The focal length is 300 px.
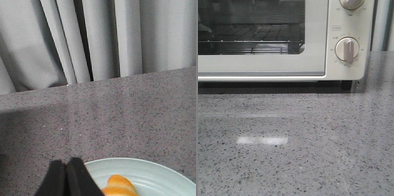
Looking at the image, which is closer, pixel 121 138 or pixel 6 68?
pixel 121 138

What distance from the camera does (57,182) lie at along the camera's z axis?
9.1 cm

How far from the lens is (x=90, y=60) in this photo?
64.0cm

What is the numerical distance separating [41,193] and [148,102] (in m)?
0.464

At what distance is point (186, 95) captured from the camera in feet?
1.774

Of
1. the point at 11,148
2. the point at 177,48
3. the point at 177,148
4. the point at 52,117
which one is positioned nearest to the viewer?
the point at 177,148

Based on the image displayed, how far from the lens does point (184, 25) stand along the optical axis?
596mm

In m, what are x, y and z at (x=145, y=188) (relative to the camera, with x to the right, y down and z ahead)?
(0.056, 0.108, 0.369)

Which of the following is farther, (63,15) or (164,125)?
(63,15)

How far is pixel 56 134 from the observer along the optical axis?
1.608ft

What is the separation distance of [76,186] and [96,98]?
1.580 feet

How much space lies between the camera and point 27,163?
0.438m

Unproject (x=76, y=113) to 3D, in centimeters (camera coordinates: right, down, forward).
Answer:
(-3.8, 2.8, 53.4)

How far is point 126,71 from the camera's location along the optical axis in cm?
63.2

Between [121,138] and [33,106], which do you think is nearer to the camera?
[121,138]

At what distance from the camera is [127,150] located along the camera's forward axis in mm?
439

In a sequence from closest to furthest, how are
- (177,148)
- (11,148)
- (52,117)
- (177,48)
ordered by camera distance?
(177,148) → (11,148) → (52,117) → (177,48)

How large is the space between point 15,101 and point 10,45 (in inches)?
4.76

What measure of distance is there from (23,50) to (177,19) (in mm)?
313

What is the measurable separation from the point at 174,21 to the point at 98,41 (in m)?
0.149

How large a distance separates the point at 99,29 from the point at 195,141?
28.0 centimetres

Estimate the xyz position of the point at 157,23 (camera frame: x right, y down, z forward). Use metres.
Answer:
(0.117, -0.147, 0.618)

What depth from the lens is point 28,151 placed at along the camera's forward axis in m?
0.460
